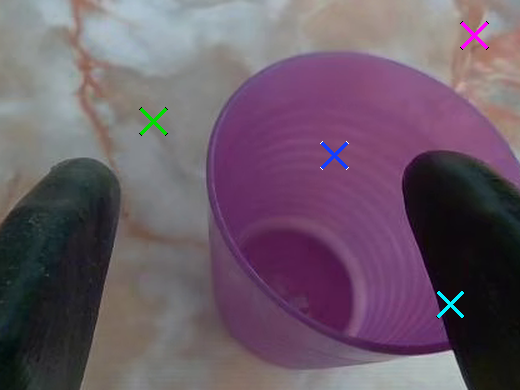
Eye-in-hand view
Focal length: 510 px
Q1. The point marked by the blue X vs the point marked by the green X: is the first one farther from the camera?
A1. no

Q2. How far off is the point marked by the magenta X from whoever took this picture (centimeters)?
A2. 26.9 centimeters

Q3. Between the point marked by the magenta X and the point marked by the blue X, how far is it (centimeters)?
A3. 16.2 centimeters

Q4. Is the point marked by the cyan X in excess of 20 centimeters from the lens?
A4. no

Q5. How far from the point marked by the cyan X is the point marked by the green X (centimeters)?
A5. 14.9 centimeters

